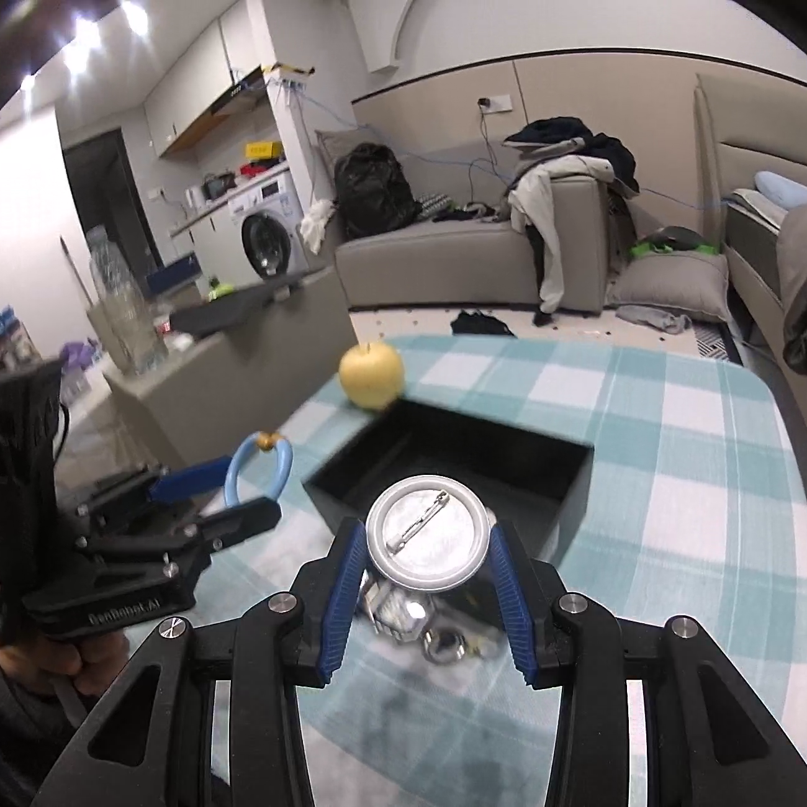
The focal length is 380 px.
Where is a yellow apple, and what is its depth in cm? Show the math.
Pixel: (372, 368)
Endpoints: (340, 384), (404, 368)
Apparent size = sqrt((404 - 340)^2 + (384 - 368)^2) = 66 px
Actual size ≈ 7.3 cm
Depth = focal length * actual size / apparent size = 380 * 7.3 / 66 = 42.0 cm
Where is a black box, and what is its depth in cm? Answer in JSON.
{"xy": [534, 477], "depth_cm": 29.0}
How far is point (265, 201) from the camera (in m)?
1.767
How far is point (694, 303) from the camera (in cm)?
103.4
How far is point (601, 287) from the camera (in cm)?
121.1
